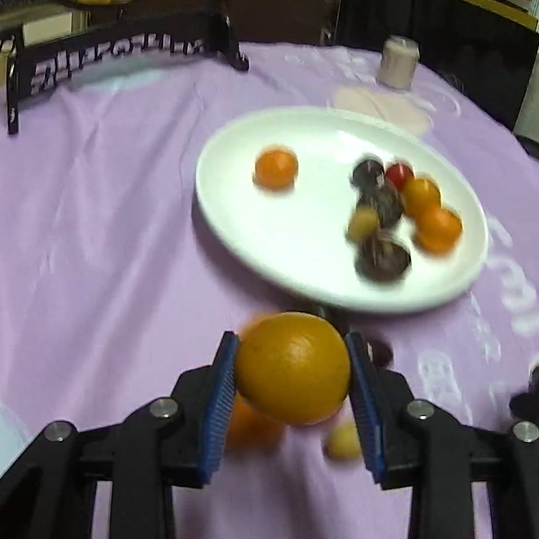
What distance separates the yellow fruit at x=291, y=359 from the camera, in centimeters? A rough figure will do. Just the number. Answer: 10
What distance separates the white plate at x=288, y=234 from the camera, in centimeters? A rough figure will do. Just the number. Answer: 28
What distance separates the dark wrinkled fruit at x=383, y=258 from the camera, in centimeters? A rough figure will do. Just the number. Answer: 25
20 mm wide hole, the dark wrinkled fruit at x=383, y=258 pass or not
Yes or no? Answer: No
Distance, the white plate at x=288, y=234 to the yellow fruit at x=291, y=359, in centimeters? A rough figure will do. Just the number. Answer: 19
